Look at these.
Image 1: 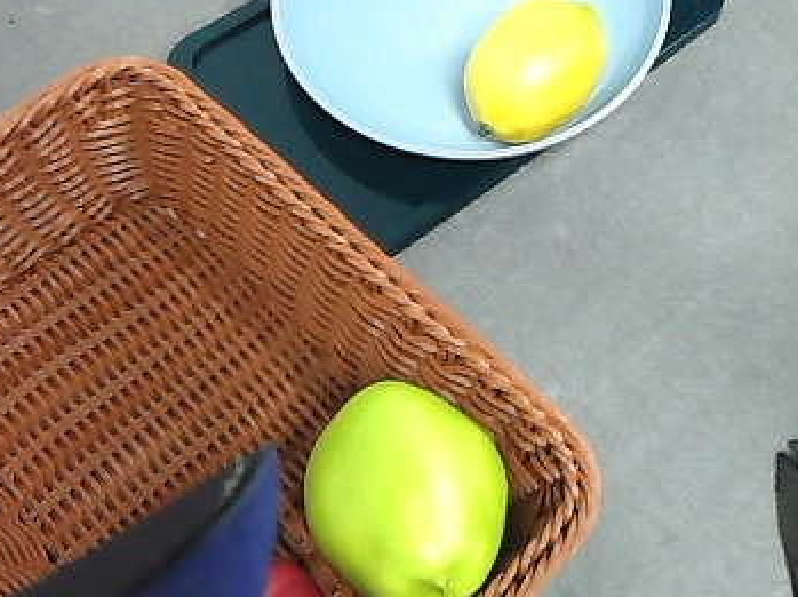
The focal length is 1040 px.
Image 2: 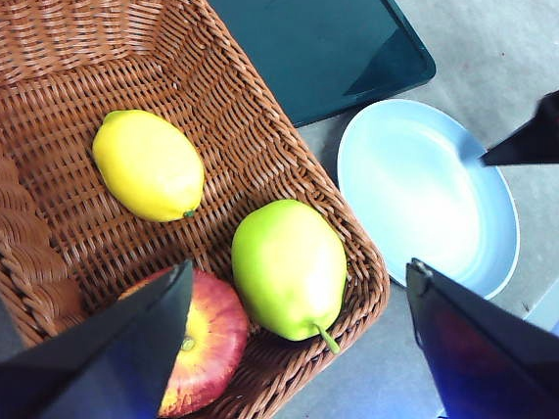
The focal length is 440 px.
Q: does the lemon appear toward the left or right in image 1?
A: Right
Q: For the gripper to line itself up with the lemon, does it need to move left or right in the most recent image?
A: Left
